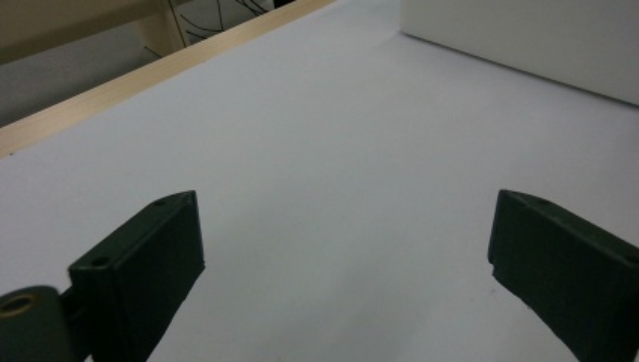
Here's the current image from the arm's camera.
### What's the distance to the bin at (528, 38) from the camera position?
30 centimeters

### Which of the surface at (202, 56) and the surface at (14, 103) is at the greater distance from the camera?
The surface at (14, 103)

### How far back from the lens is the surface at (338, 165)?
25 centimeters

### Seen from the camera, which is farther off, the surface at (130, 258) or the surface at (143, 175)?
The surface at (143, 175)

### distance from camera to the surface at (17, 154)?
28 centimeters

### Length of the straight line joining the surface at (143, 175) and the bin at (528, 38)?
35 centimeters

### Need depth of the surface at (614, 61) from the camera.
26 centimeters

